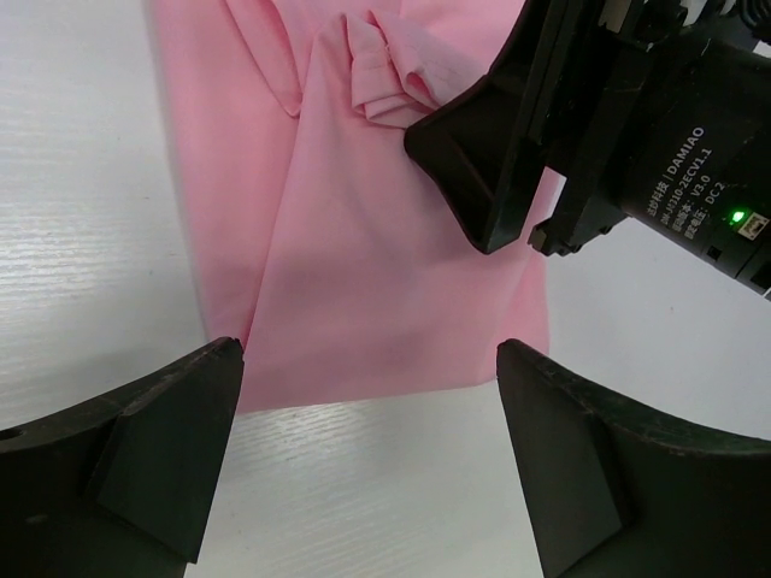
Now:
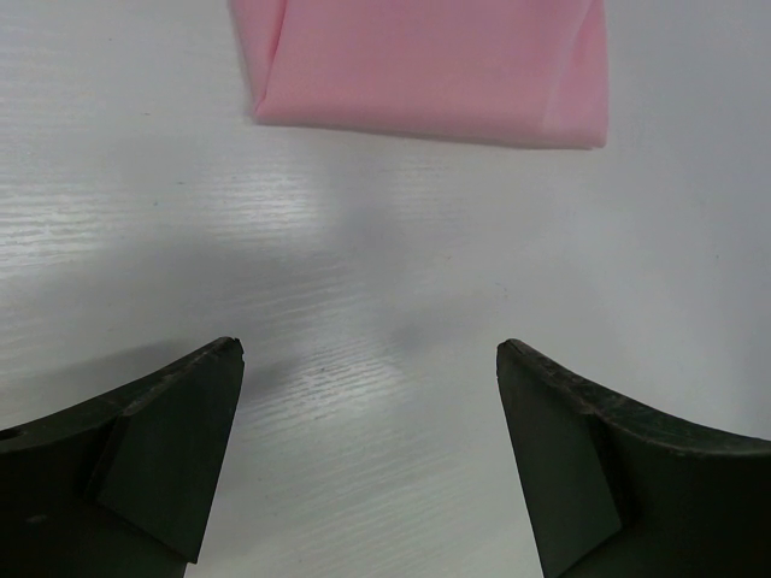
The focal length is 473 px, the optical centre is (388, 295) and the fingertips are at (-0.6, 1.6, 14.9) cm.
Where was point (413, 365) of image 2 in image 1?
[378, 411]
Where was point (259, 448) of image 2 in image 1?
[233, 487]
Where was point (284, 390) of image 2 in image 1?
[259, 434]
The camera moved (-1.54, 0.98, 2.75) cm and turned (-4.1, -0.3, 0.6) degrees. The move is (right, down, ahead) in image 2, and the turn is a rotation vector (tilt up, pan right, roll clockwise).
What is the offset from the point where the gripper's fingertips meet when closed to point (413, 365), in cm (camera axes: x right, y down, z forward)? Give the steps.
In image 1: (378, 411)
Lens distortion: small
Without the rotation = (378, 411) rotated by (4.1, 0.3, -0.6) degrees = (382, 376)
Disparity in x = 382 − 413 = -31 px
Pixels from centre = 382 − 388 = -6 px
Depth = (focal length × move right − pixels from centre × move ahead) / disparity = (473 × (-1.54) − (-6) × 2.75) / (-31) = (-728.42 − (-16.5)) / (-31) = -711.92 / (-31) = 23.0 cm
Right of the camera = (x − centre x) × depth / focal length = (413 − 388) × 23.0 / 473 = 1.2 cm
Down from the camera = (y − centre y) × depth / focal length = (365 − 295) × 23.0 / 473 = 3.4 cm
Offset = (right, down, depth) − fingertips = (1.2, 3.4, 23.0) − (-0.6, 1.6, 14.9) = (1.8, 1.8, 8.1) cm
If I closed now, would that point be between the fingertips? no
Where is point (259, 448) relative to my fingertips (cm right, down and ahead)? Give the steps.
In image 1: (233, 487)
Lens distortion: small
Without the rotation = (233, 487) rotated by (4.1, 0.3, -0.6) degrees = (241, 450)
Disparity in x = 241 − 259 = -18 px
Pixels from centre = 241 − 388 = -147 px
Depth = (focal length × move right − pixels from centre × move ahead) / disparity = (473 × (-1.54) − (-147) × 2.75) / (-18) = (-728.42 − (-404.25)) / (-18) = -324.17 / (-18) = 18.0 cm
Right of the camera = (x − centre x) × depth / focal length = (259 − 388) × 18.0 / 473 = -4.9 cm
Down from the camera = (y − centre y) × depth / focal length = (448 − 295) × 18.0 / 473 = 5.8 cm
Offset = (right, down, depth) − fingertips = (-4.9, 5.8, 18.0) − (-0.6, 1.6, 14.9) = (-4.3, 4.2, 3.1) cm
If I closed now, would that point be between the fingertips? no
